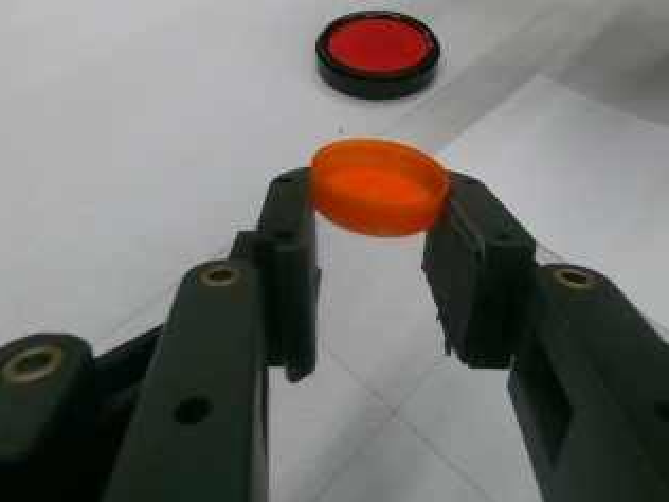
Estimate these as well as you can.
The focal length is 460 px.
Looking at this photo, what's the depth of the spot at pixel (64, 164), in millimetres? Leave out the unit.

220

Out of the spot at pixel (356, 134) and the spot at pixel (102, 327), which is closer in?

spot at pixel (102, 327)

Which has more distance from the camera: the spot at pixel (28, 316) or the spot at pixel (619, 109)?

spot at pixel (619, 109)

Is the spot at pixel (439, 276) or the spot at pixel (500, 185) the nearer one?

spot at pixel (439, 276)

